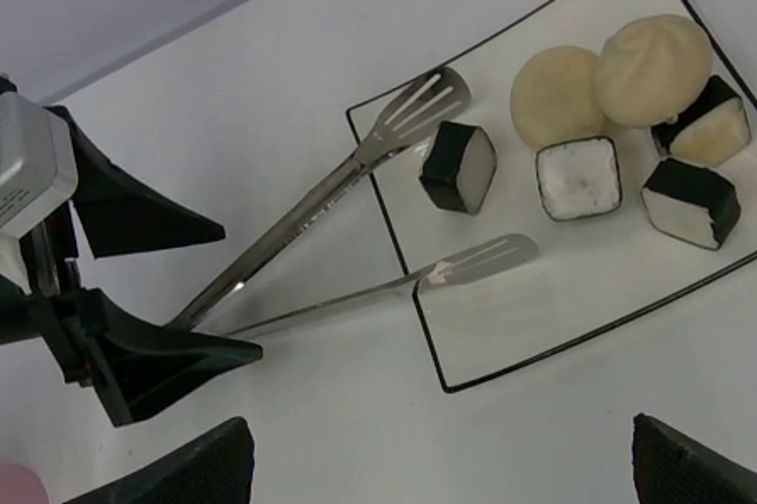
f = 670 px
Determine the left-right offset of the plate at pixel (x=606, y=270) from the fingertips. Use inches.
3.6 inches to the right.
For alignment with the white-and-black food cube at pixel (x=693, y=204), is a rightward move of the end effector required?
Yes.
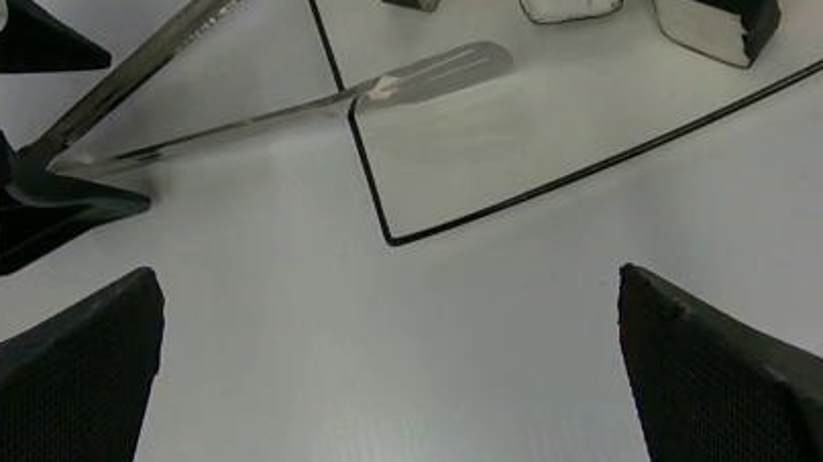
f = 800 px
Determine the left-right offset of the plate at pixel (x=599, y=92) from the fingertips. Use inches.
3.6 inches to the right.
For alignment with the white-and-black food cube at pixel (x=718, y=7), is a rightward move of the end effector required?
Yes.
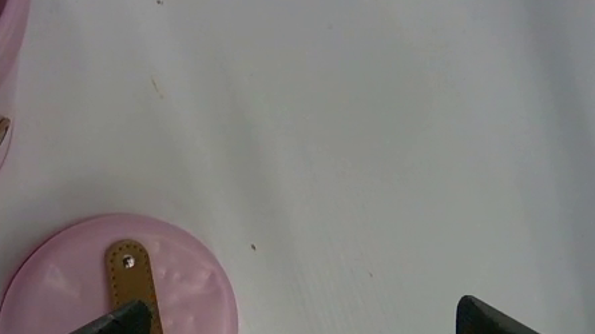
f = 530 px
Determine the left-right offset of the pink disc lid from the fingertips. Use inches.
4.0 inches to the left.
